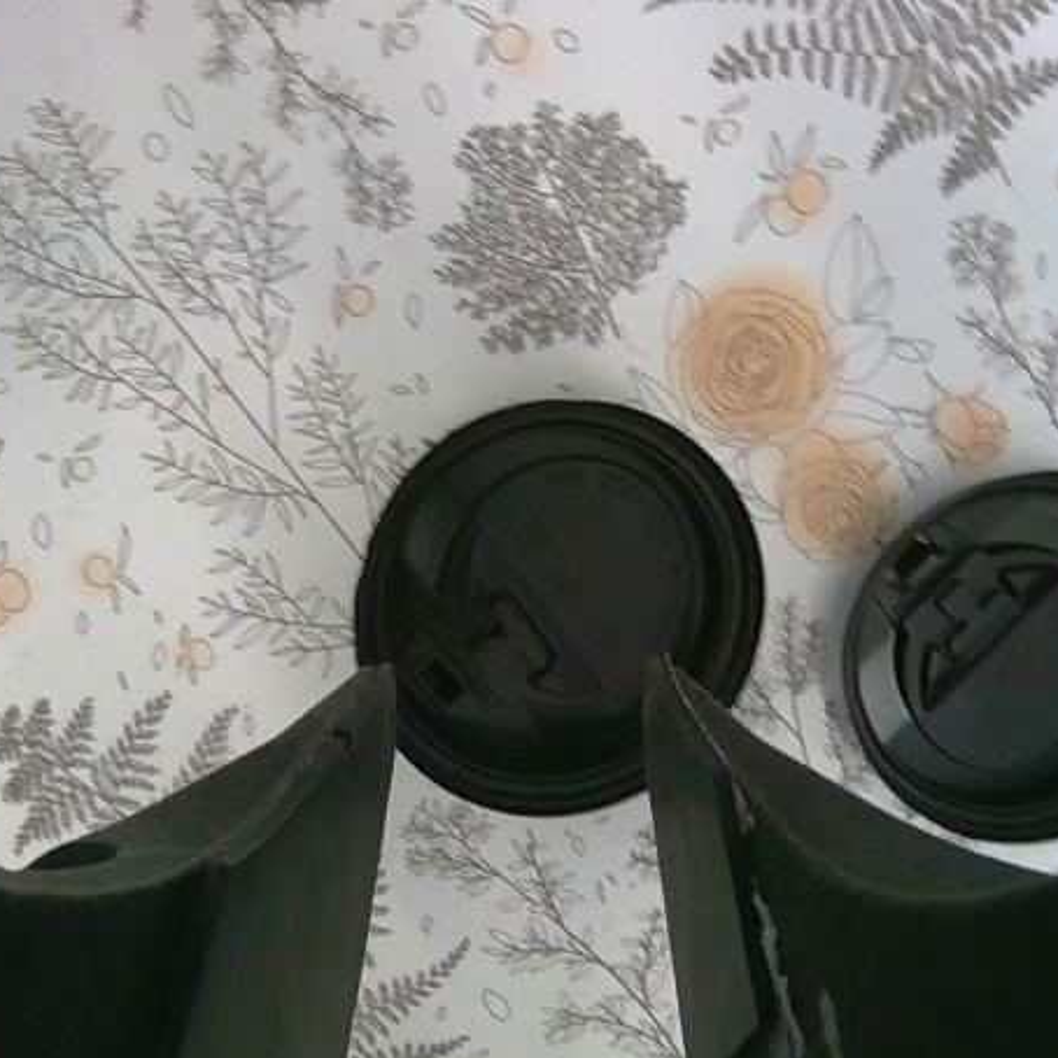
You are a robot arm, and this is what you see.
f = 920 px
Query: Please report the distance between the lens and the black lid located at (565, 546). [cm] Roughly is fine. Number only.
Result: 21
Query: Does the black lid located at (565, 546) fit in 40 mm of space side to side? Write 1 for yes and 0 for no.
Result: 0
